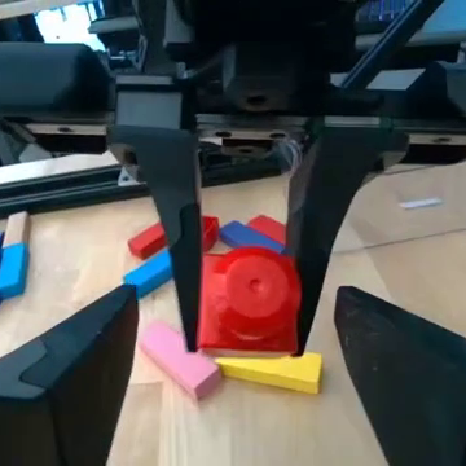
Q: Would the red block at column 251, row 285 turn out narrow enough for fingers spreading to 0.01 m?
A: No
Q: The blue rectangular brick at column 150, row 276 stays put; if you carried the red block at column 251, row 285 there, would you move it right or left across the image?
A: Left
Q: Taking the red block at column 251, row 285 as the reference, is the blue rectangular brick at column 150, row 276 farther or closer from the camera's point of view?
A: Farther
